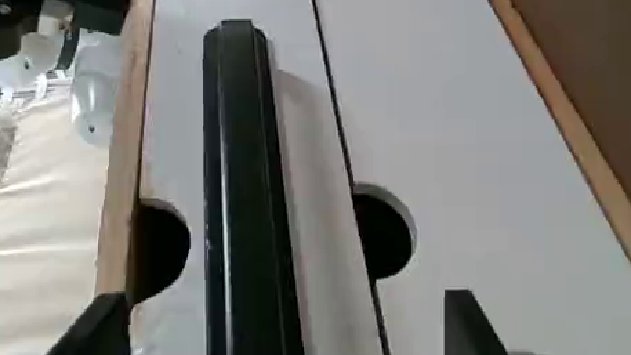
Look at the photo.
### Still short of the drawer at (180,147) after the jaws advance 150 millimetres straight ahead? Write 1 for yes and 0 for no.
0

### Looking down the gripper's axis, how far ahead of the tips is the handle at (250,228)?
0.01 metres

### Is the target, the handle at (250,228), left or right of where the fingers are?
left

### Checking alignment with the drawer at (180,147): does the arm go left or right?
left

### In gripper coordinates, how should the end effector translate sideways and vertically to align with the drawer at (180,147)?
0.05 metres to the left, 0.03 metres up

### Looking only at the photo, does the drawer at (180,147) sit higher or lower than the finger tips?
higher

